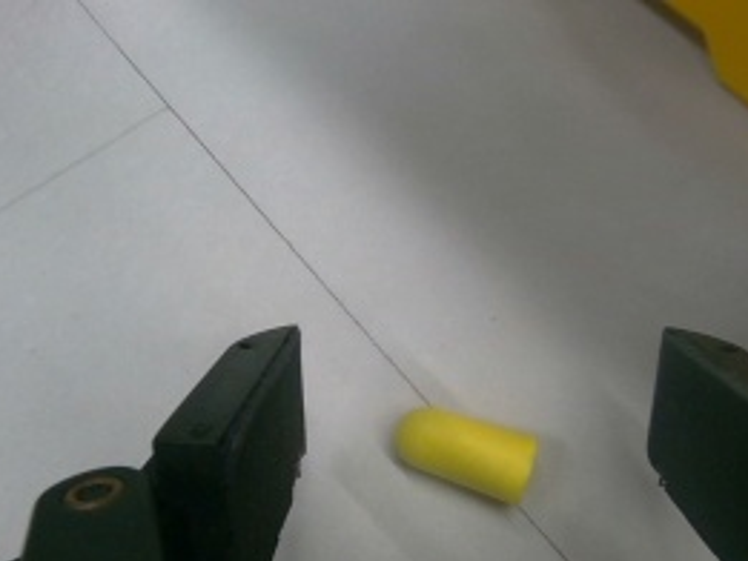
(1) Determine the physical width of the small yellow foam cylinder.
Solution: 0.4 in
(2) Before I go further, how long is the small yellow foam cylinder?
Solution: 1.0 in
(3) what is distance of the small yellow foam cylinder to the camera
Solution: 4.2 in
